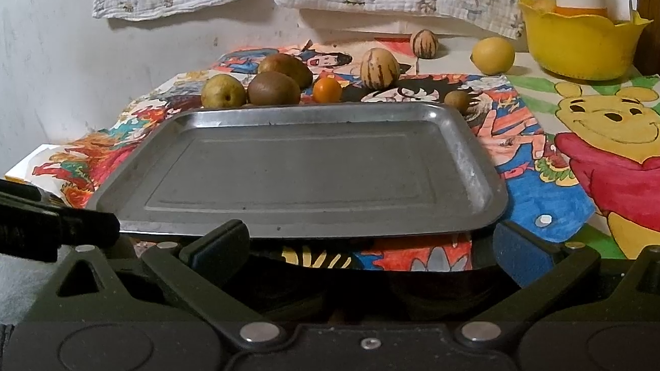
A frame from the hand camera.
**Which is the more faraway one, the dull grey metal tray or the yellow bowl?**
The yellow bowl.

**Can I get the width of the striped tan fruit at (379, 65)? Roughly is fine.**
Approx. 0.05 m.

